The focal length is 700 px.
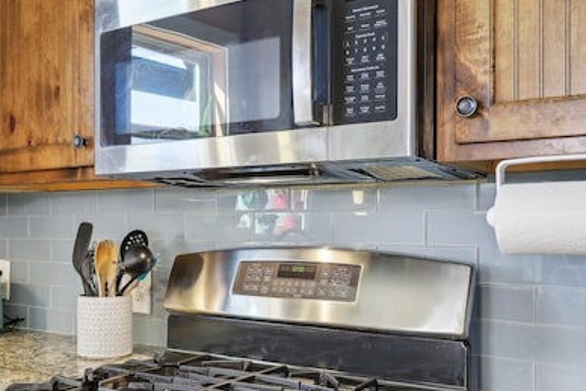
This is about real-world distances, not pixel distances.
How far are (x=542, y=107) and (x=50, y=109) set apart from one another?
1149 millimetres

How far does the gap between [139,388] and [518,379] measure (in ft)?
2.50

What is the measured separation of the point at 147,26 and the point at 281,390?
2.65ft

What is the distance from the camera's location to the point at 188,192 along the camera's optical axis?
73.6 inches

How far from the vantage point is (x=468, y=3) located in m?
1.21

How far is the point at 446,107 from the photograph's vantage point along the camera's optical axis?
123cm

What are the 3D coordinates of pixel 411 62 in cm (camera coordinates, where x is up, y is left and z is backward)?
(22, -19, -120)

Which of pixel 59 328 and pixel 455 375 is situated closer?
pixel 455 375

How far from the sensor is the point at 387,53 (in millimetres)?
1217

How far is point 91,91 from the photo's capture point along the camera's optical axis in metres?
1.64

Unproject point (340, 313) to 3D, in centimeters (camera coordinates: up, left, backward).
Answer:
(-26, -10, -154)

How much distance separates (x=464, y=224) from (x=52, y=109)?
3.35 ft

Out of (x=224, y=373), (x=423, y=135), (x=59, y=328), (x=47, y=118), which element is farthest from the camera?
(x=59, y=328)

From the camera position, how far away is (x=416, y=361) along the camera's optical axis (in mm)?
1451

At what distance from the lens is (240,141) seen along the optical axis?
1340 mm

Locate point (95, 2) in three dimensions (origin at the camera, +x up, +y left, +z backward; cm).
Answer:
(44, 45, -157)

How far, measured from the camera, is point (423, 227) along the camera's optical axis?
61.1 inches

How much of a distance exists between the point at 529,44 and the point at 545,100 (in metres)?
0.09

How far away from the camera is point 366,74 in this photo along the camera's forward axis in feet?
4.04

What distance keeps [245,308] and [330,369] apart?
10.0 inches

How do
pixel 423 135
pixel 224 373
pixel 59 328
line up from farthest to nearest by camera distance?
1. pixel 59 328
2. pixel 224 373
3. pixel 423 135

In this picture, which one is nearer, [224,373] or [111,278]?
[224,373]

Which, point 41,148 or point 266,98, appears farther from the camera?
point 41,148
